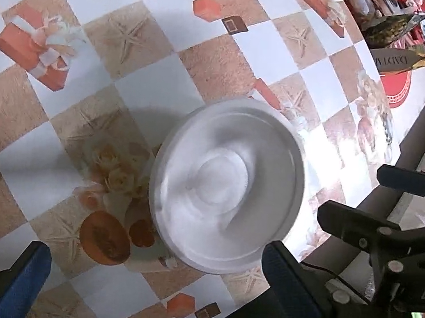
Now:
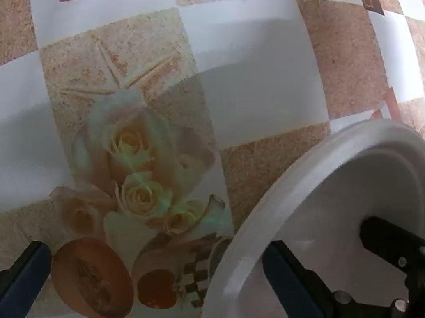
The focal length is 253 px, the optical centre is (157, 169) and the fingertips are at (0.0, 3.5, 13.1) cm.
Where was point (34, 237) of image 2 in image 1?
[66, 219]
